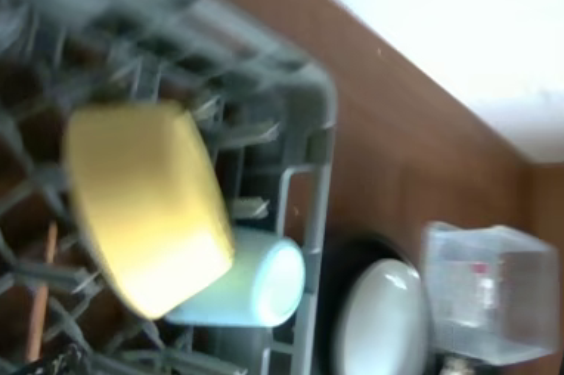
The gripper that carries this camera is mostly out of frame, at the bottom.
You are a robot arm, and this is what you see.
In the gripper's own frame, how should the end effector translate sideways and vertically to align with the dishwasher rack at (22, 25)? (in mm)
left 177 millimeters, then up 41 millimeters
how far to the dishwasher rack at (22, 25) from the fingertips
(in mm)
285 millimeters
